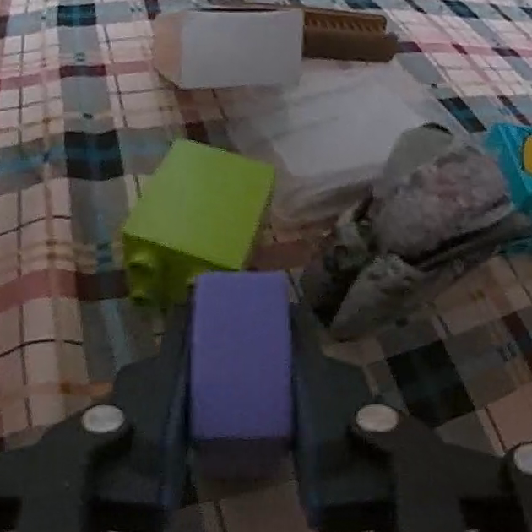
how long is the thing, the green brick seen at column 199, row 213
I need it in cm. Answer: about 4.6 centimetres
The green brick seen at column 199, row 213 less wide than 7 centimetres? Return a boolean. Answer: true
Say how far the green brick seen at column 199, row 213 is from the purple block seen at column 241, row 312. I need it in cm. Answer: about 3.4 centimetres
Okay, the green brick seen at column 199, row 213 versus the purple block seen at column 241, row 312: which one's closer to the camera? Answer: the purple block
